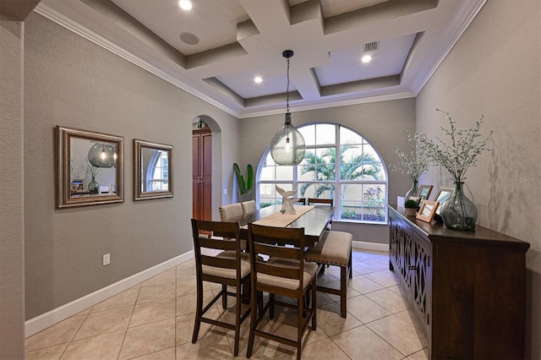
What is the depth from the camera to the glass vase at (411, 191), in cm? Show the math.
Opposite edges: (417, 180), (406, 200)
True size parallel to the image plane: about 28.9 cm
Size in the image = sqrt((417 - 406)^2 + (200 - 180)^2) = 23 px
Focal length: about 220 px
Distance from the camera = focal length * true size / size in the image = 220 * 28.9 / 23 = 276.4 cm
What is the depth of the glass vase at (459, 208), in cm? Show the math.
Opposite edges: (458, 181), (459, 230)
True size parallel to the image plane: about 36.7 cm
Size in the image = sqrt((459 - 458)^2 + (230 - 181)^2) = 49 px
Distance from the camera = focal length * true size / size in the image = 220 * 36.7 / 49 = 164.8 cm
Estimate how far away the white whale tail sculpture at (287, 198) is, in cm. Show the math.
Opposite edges: (277, 185), (283, 213)
True size parallel to the image plane: about 37.1 cm
Size in the image = sqrt((283 - 277)^2 + (213 - 185)^2) = 29 px
Distance from the camera = focal length * true size / size in the image = 220 * 37.1 / 29 = 281.4 cm
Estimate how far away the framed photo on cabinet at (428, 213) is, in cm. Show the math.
Opposite edges: (431, 200), (422, 221)
True size parallel to the image plane: about 19.7 cm
Size in the image = sqrt((431 - 422)^2 + (221 - 200)^2) = 23 px
Distance from the camera = focal length * true size / size in the image = 220 * 19.7 / 23 = 188.4 cm
